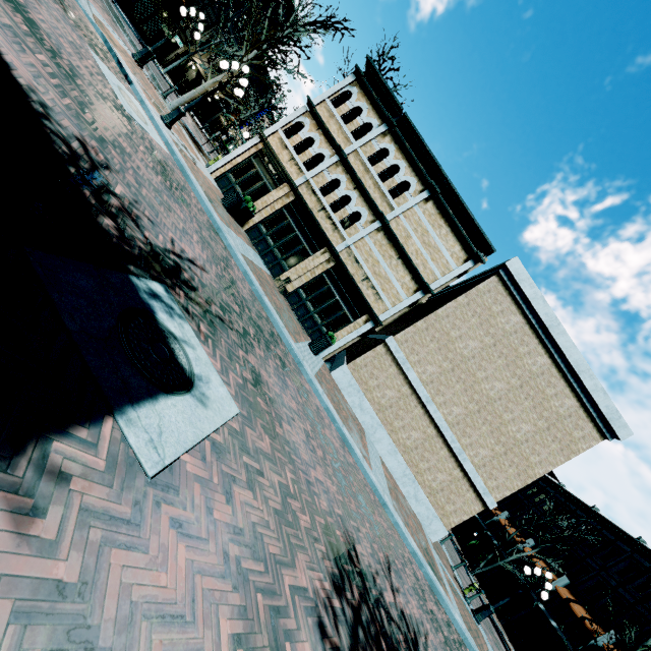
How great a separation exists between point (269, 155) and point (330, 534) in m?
16.8

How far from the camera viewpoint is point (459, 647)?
8.66 meters

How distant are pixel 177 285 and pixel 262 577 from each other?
390 cm

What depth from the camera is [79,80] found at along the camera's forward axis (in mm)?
6199

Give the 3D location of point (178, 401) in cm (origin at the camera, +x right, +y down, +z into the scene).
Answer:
(-148, 76, 328)

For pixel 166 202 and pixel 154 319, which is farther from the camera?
pixel 166 202

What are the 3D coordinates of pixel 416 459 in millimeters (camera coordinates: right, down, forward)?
(4392, 6453, 15703)

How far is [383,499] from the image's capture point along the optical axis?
9.88 meters

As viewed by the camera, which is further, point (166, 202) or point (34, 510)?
point (166, 202)

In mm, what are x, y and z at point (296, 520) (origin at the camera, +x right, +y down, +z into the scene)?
(-374, 2511, 4195)

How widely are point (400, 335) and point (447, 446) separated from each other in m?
5.75

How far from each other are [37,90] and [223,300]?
155 inches

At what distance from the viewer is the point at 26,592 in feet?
4.73

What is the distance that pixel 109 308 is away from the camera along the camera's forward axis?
3.09m

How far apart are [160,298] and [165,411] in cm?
175

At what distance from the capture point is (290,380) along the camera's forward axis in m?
8.13

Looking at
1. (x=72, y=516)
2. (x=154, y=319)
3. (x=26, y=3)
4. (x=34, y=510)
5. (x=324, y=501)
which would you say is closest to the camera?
(x=34, y=510)

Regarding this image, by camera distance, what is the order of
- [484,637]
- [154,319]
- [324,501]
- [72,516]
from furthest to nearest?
[484,637]
[324,501]
[154,319]
[72,516]

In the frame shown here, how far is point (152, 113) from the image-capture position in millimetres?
10703

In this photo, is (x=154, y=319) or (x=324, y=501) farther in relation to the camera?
(x=324, y=501)

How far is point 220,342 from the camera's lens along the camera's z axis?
525cm

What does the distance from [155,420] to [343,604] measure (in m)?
3.41

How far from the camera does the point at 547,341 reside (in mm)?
15352
